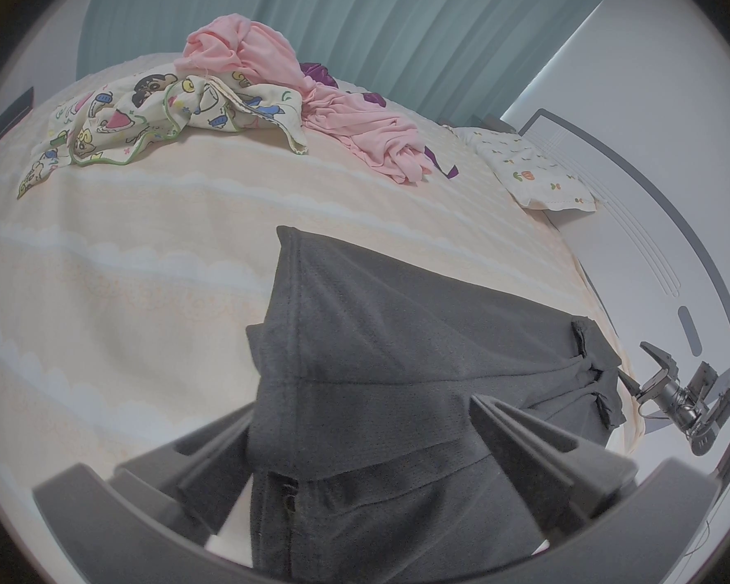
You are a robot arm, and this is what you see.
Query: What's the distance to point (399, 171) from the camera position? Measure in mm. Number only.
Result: 240
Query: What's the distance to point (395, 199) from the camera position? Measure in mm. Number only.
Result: 218
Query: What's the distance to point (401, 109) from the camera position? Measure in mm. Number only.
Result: 729
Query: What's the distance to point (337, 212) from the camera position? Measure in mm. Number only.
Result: 166
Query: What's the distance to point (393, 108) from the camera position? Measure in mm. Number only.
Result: 660
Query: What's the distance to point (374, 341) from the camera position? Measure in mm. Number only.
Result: 114
